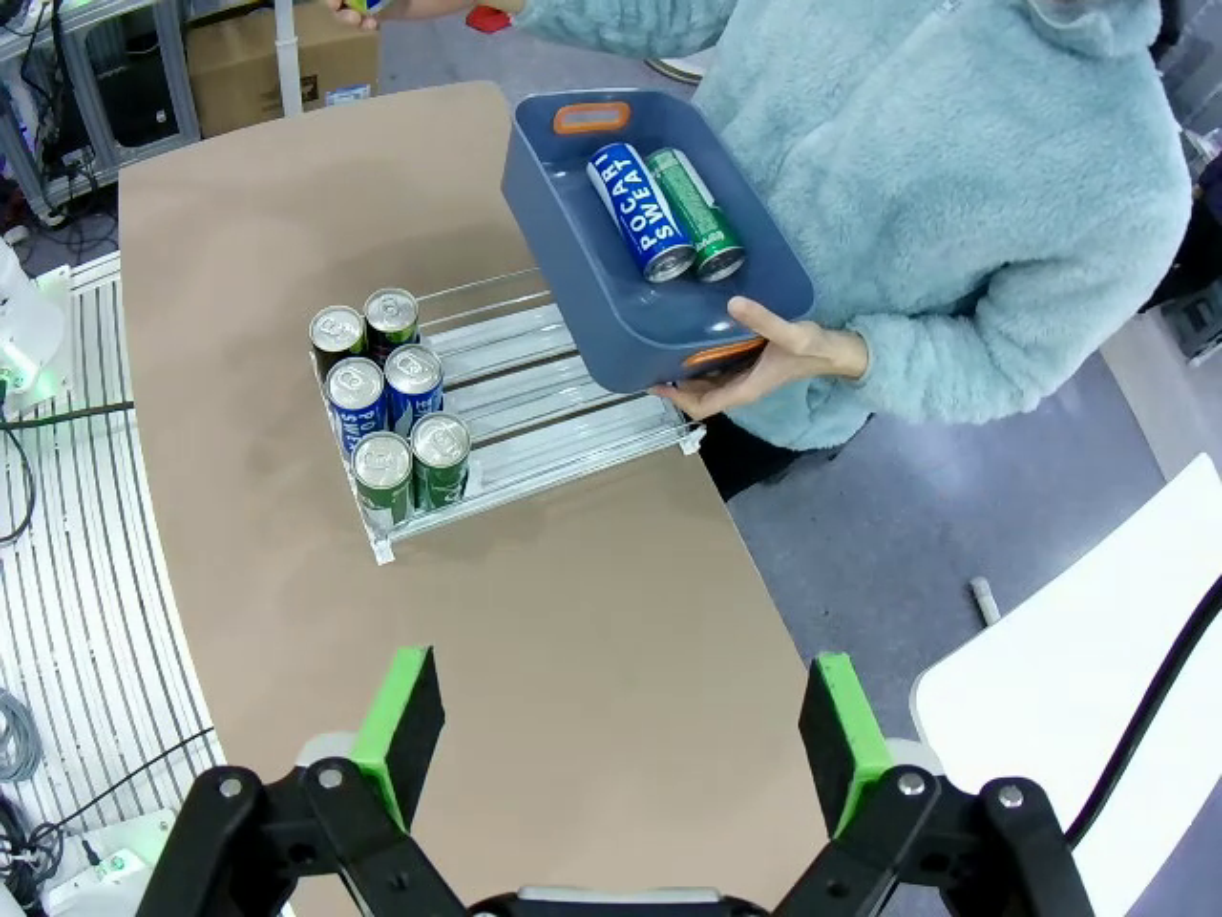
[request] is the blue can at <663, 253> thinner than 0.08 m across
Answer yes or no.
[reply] yes
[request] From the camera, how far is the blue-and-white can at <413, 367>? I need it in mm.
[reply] It's 589 mm away.
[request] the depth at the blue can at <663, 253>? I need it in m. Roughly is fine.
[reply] 0.56 m or so.
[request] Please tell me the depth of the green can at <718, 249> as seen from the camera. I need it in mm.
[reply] Estimated at 572 mm.
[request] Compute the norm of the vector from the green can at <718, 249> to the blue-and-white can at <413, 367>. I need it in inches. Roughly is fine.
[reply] approx 11 in
